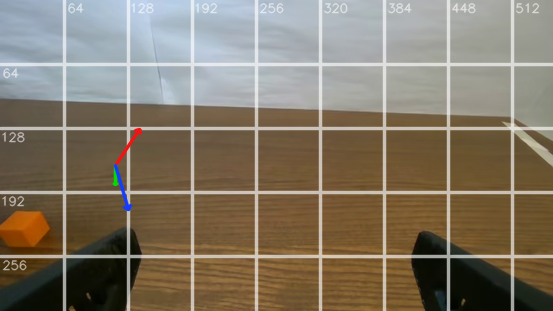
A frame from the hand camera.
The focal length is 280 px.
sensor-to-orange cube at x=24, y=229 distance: 28.7 centimetres
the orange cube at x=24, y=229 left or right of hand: Left
